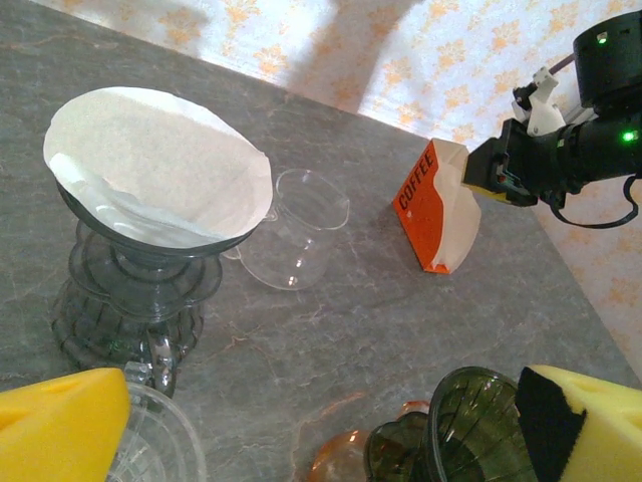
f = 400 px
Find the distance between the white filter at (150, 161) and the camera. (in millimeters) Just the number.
225
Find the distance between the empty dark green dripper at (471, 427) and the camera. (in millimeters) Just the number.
253
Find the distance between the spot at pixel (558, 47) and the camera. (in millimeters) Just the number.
704
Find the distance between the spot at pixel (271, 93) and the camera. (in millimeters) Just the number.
646
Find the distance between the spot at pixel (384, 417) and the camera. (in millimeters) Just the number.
379
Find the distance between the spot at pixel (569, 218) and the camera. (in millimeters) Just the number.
825
